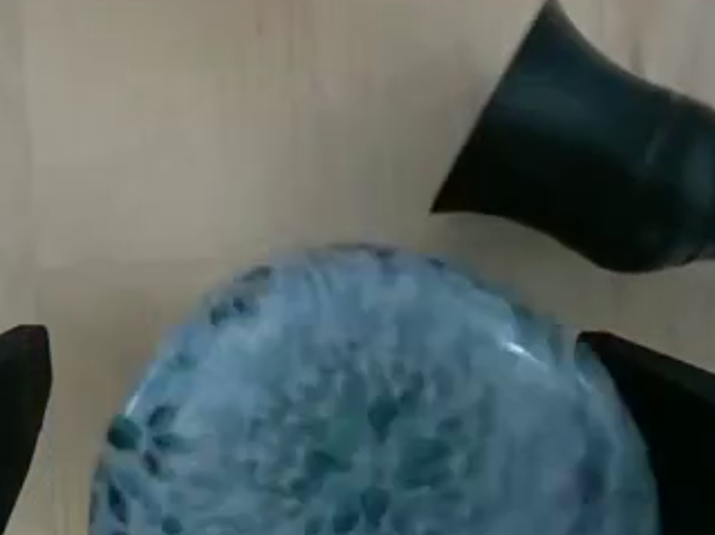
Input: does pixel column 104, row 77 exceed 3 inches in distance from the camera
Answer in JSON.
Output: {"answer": true}
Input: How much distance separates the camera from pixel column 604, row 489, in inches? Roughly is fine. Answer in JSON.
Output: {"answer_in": 3}
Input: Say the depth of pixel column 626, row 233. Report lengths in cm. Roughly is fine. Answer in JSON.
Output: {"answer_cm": 10}
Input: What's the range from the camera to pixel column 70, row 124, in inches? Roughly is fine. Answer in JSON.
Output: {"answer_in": 5}
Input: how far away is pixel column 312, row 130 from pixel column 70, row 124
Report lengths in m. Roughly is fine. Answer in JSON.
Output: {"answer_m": 0.04}
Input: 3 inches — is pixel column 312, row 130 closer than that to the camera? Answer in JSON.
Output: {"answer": false}
